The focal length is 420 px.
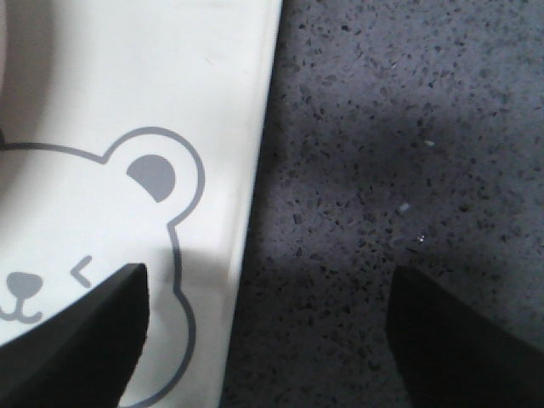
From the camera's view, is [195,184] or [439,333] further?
[195,184]

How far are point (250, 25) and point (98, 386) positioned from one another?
0.118m

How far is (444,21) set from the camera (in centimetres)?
15.2

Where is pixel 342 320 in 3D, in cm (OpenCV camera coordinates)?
(2.3, 4.3, 13.9)

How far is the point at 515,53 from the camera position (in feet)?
0.492

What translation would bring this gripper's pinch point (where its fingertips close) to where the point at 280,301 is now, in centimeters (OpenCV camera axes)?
(0.3, 0.7, 2.0)

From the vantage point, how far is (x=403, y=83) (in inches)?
5.87

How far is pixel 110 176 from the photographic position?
0.459 ft

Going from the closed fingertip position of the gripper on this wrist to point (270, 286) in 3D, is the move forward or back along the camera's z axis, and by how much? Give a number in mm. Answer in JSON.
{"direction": "forward", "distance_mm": 21}

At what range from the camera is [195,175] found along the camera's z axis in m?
0.140

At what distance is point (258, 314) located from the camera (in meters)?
0.140

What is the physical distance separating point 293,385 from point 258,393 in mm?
12

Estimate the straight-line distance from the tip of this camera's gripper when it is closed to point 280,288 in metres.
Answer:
0.021

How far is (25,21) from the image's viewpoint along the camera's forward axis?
5.77 inches

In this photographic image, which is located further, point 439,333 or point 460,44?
point 460,44

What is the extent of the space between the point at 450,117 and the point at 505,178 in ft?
0.089

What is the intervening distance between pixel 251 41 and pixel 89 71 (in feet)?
0.184

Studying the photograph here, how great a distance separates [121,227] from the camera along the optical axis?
0.454ft

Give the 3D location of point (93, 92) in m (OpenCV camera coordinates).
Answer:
(-0.060, -0.033, 0.144)

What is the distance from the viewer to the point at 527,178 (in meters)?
0.144

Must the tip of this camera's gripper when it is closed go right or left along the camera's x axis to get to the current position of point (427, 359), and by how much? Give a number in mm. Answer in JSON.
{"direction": "right", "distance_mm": 35}

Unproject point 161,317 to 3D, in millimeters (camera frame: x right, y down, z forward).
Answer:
(-35, 41, 135)

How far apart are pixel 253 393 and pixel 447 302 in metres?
0.074

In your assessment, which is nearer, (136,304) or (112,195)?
(136,304)
